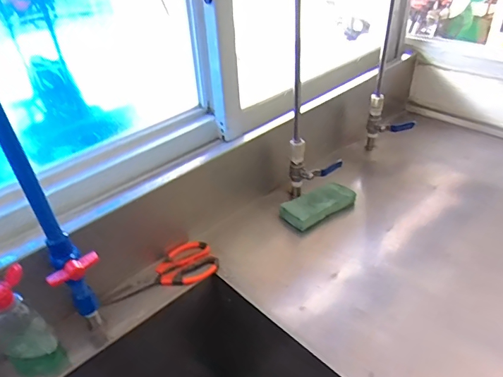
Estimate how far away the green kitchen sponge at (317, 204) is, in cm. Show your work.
Endpoints: (285, 221), (351, 189)
True size ≈ 14.7 cm
Size in pixels = √((351 − 285)² + (221 − 189)²) = 73 px
Focal length ≈ 410 px
Depth = focal length × true size ÷ size in pixels = 410 × 14.7 ÷ 73 = 82.6 cm
